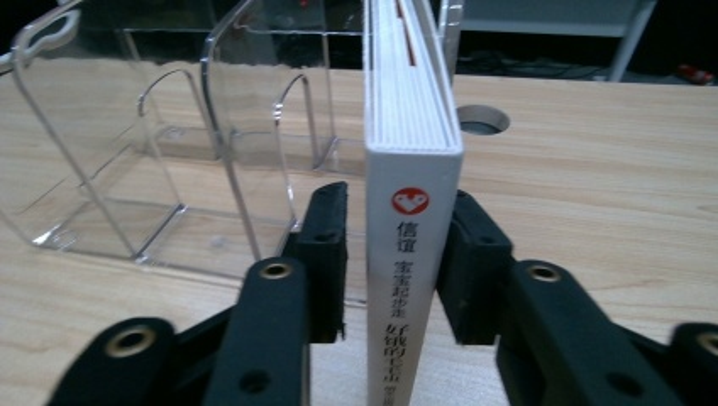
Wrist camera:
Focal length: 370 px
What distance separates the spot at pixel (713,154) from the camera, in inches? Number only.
10.3

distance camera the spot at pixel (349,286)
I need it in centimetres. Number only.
19.7

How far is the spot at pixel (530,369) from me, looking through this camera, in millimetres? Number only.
66

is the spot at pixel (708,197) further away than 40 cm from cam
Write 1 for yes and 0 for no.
0

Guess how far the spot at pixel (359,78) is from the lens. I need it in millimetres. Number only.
380

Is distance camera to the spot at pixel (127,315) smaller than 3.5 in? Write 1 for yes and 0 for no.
0

